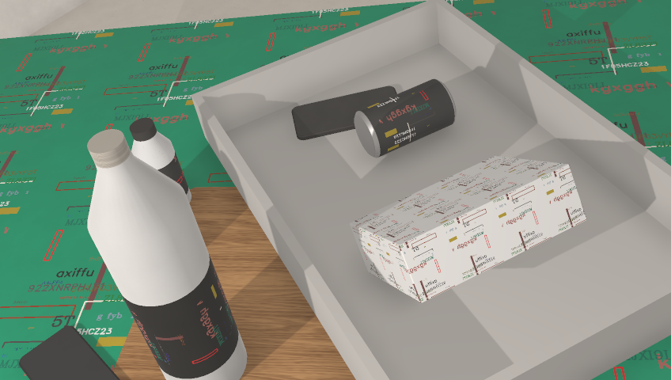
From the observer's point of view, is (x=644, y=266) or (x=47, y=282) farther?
(x=47, y=282)

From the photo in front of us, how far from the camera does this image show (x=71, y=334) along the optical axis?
88.6 cm

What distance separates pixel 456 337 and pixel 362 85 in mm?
475

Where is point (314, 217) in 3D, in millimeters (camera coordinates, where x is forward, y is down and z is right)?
(972, 34, -26)

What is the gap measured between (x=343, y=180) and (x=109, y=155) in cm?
43.7

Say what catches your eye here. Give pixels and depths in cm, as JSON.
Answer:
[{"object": "box", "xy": [468, 224], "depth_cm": 75.5}, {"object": "phone", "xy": [335, 112], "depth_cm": 110.8}]

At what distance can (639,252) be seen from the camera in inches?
33.65

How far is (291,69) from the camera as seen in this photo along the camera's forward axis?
111.6 cm

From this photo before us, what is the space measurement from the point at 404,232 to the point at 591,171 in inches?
12.42

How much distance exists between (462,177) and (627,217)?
195 millimetres

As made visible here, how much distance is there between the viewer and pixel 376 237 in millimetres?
800

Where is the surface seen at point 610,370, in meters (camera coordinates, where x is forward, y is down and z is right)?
(0.760, 0.175, 0.267)

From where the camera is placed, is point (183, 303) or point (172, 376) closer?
point (183, 303)

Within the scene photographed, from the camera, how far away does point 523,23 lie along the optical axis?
1.22 metres

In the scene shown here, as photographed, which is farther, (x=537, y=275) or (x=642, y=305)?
(x=537, y=275)

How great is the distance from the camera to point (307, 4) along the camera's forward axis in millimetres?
2979

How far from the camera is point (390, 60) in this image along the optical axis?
3.897 feet

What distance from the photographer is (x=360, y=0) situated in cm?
294.1
